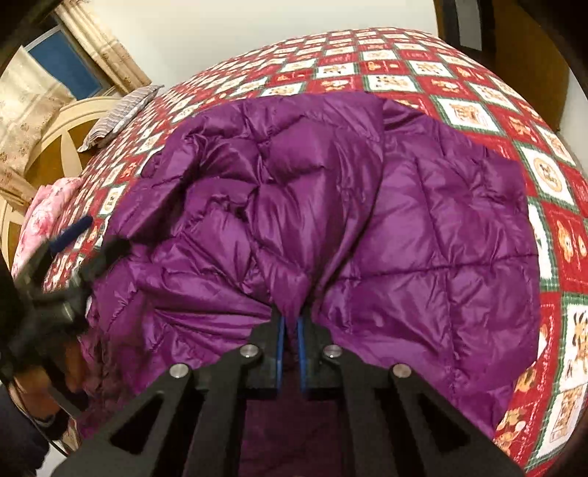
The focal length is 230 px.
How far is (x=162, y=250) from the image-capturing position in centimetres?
15.8

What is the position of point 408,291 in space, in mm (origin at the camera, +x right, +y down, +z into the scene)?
(68, 23, 112)

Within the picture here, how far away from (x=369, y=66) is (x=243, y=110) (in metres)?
0.324

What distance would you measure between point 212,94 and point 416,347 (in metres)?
0.648

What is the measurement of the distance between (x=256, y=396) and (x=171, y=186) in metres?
0.161

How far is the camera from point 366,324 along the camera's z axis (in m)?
0.116

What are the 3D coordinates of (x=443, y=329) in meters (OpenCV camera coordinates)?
(0.085, 0.043, 0.095)

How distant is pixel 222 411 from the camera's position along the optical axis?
48 mm

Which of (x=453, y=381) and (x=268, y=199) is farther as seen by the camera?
(x=268, y=199)

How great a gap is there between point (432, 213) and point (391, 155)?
0.202ft

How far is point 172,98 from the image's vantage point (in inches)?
27.57

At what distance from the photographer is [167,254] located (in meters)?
0.155

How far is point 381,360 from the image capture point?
0.329 ft

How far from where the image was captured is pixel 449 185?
0.127 metres

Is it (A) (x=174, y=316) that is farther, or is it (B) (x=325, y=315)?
(A) (x=174, y=316)

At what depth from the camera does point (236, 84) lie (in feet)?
1.459

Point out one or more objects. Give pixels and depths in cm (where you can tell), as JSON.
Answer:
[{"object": "cream headboard", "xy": [63, 128]}, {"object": "purple jacket", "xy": [368, 219], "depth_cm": 13.9}]

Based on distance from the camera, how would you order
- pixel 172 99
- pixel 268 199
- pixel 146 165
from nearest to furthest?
pixel 268 199, pixel 146 165, pixel 172 99
